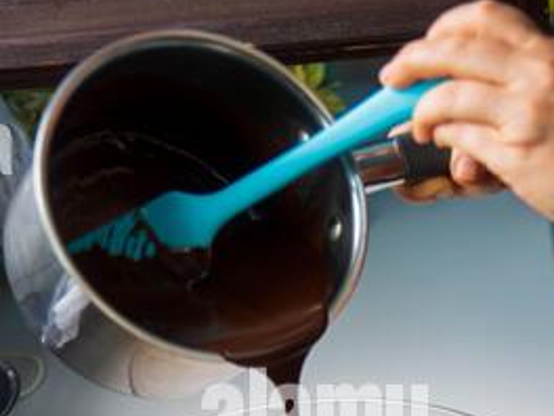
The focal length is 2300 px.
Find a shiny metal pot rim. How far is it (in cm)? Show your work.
Location: (156, 43)
Edge pixels: (47, 110), (366, 240)
Apparent size = sqrt((366 - 47)^2 + (240 - 110)^2) = 344 px
Physical size ≈ 15.9 cm
Distance from the camera = focal length * physical size / apparent size = 2300 * 15.9 / 344 = 106.3 cm
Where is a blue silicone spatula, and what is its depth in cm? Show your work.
Location: (248, 190)
Edge pixels: (72, 253), (441, 80)
Apparent size = sqrt((441 - 72)^2 + (253 - 80)^2) = 408 px
Physical size ≈ 19.8 cm
Distance from the camera = focal length * physical size / apparent size = 2300 * 19.8 / 408 = 111.6 cm
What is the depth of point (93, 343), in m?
1.10
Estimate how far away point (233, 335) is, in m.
1.13
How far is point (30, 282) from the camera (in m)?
1.10
